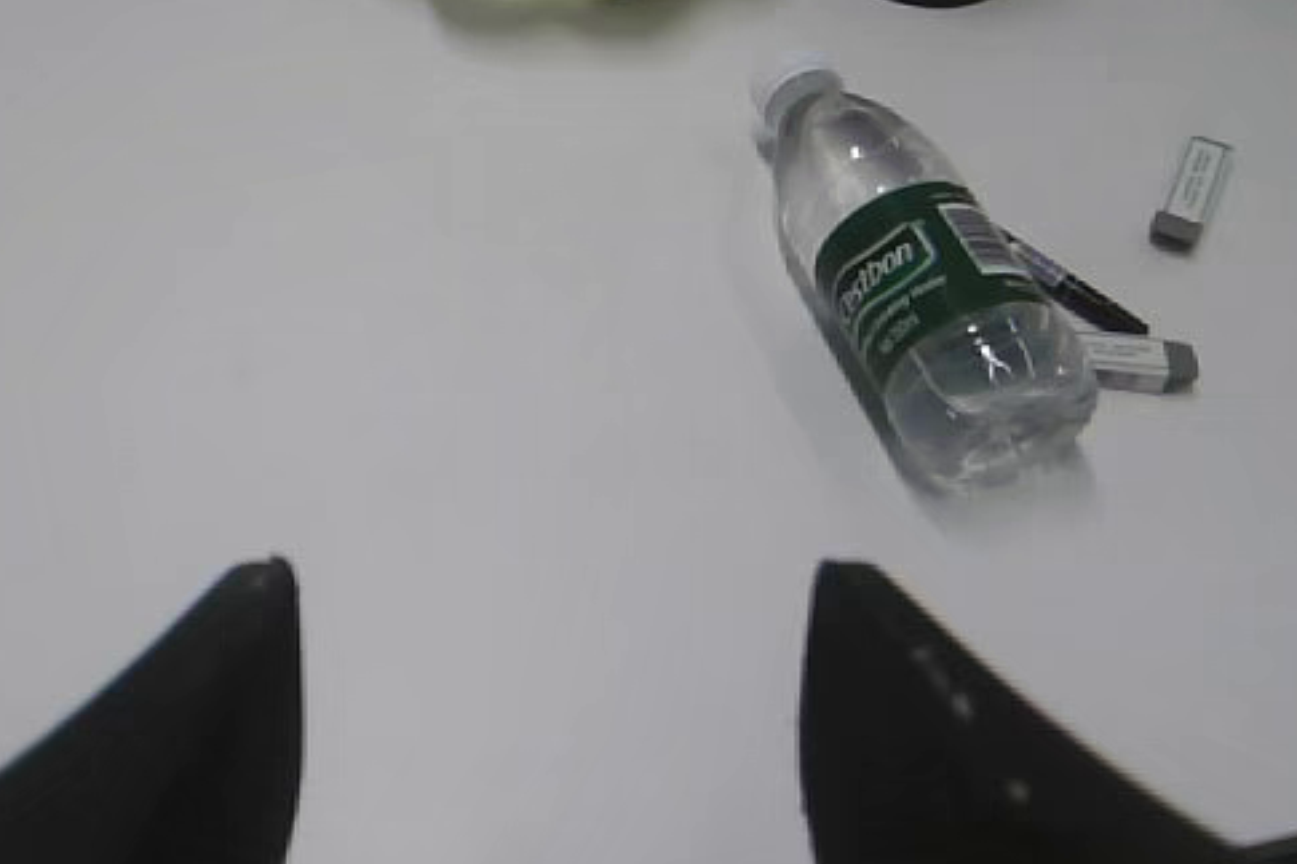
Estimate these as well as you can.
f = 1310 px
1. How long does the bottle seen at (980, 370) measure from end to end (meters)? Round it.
Roughly 0.17 m at its longest.
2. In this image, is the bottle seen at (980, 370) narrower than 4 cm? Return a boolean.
False
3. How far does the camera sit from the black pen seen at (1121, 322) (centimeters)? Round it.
About 45 cm from the camera.
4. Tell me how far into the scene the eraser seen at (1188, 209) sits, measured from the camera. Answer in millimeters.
About 474 mm from the camera.
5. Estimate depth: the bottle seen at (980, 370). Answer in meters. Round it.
Roughly 0.38 m from the viewpoint.
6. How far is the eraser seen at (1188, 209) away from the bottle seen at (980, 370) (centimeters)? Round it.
I'd say 15 cm.
